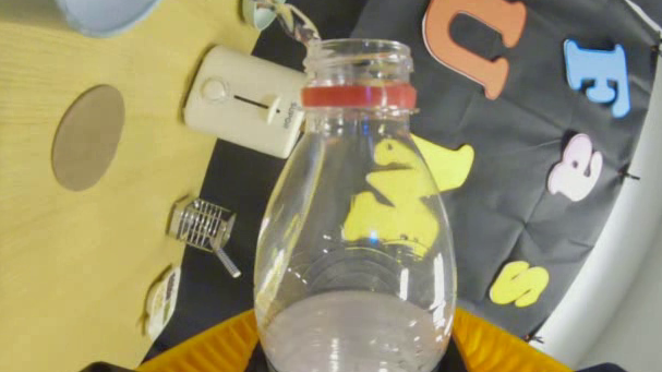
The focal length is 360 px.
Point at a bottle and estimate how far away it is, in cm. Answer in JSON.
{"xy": [357, 256], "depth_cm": 8.7}
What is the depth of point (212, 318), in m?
0.859
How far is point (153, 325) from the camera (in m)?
0.516
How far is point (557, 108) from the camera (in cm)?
100.7
